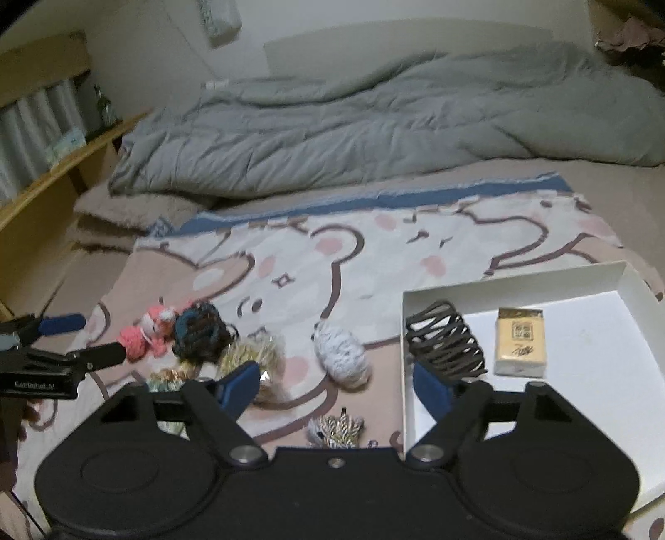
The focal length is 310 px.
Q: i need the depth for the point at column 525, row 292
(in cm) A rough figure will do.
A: 31 centimeters
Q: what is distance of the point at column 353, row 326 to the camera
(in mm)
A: 368 millimeters
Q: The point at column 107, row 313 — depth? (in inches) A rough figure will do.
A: 19 inches
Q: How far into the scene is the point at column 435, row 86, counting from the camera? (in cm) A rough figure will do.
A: 74 centimeters
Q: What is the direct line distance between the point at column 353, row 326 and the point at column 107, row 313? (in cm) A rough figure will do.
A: 48 centimeters
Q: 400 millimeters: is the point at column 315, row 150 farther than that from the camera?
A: yes
